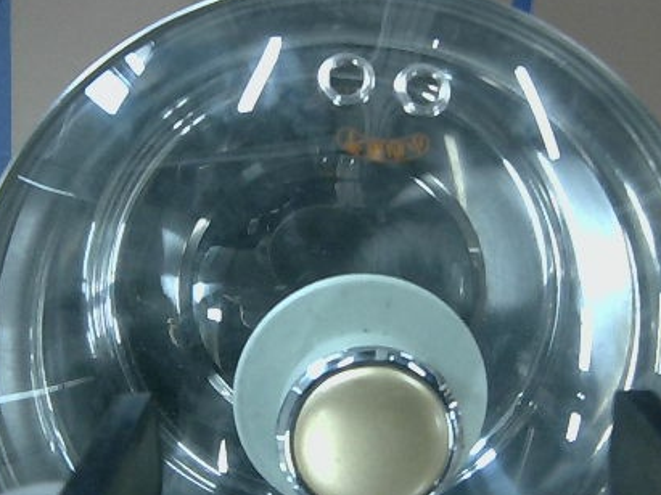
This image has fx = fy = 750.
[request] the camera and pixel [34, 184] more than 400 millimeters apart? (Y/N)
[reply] N.
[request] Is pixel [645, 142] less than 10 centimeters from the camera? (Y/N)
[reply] N.
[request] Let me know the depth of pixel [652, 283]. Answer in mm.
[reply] About 252 millimeters.
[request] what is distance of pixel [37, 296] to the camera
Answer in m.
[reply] About 0.245 meters.
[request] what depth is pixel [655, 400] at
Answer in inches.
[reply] About 5.5 inches.
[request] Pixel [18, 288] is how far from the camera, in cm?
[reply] About 23.9 centimeters.
